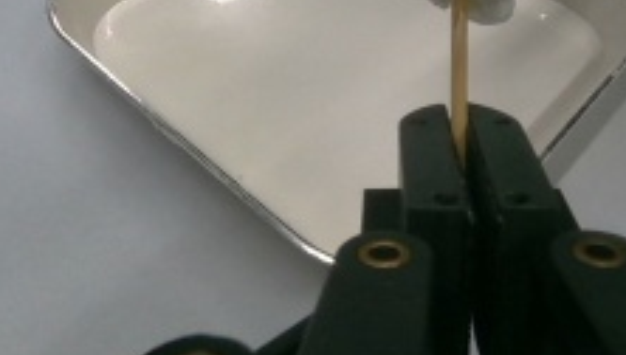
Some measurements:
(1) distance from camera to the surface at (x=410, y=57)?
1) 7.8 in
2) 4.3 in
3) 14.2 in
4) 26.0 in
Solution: 1
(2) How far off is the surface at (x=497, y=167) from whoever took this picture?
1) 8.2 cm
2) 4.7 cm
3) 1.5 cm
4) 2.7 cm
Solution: 1
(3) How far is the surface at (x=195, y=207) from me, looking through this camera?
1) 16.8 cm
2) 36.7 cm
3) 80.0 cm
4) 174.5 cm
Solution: 1
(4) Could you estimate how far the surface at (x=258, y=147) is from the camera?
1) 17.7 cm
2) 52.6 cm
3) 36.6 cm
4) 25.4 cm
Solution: 1
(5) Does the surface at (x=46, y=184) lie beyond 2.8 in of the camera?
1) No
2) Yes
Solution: 2
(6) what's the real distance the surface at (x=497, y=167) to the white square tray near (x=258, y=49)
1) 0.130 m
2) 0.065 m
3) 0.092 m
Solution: 1
